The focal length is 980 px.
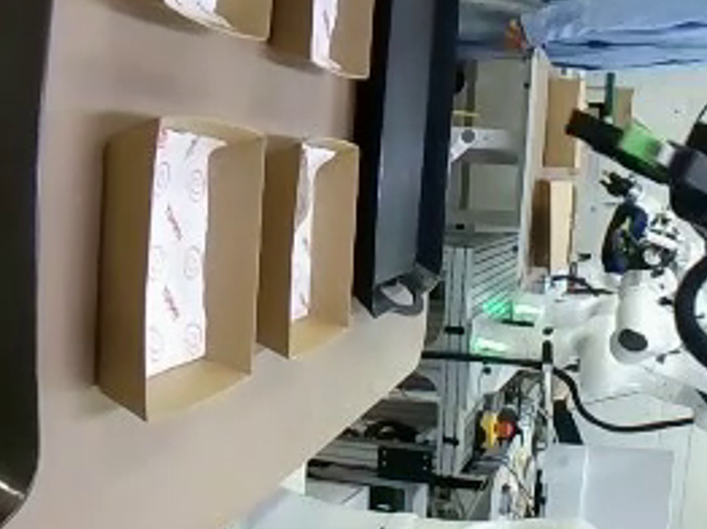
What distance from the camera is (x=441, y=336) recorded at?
2639 mm

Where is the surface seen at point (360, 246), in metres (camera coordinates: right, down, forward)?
(0.005, -0.015, 0.844)

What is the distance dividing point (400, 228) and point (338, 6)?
294mm

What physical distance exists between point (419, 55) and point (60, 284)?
2.133ft

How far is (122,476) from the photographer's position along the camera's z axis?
49.1 cm

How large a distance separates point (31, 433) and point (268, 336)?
0.282 meters

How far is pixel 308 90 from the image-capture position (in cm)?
71.6

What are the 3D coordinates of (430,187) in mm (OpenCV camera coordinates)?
(85, -86, 1084)

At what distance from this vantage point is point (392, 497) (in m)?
2.804

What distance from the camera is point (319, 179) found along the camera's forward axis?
0.729 m

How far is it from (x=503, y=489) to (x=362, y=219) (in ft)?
6.816

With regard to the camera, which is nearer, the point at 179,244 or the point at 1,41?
the point at 1,41

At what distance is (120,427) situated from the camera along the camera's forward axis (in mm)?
488

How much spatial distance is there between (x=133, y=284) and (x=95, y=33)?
0.119m

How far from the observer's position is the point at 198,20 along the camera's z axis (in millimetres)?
507

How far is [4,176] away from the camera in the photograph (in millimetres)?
353

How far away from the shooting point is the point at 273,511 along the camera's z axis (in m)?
1.082

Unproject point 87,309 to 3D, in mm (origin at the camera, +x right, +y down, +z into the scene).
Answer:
(-126, 20, 452)

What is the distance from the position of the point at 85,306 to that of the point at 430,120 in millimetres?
669
